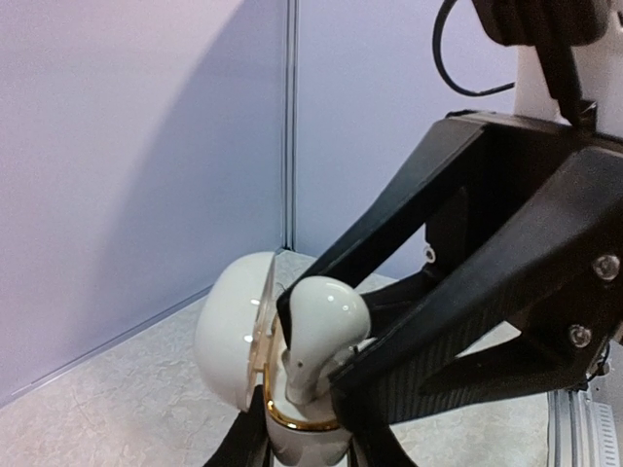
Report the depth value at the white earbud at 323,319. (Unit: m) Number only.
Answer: 0.063
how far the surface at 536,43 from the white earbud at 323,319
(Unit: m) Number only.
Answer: 0.084
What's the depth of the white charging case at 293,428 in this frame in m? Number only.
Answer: 0.060
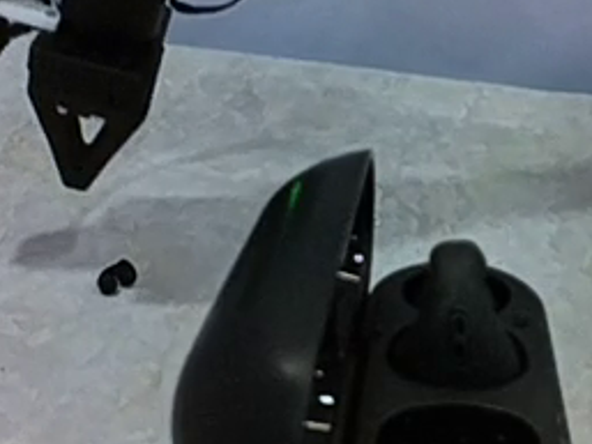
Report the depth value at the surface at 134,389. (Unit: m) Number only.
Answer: 0.434
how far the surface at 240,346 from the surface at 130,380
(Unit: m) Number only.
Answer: 0.389
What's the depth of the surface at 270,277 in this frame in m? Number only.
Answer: 0.077
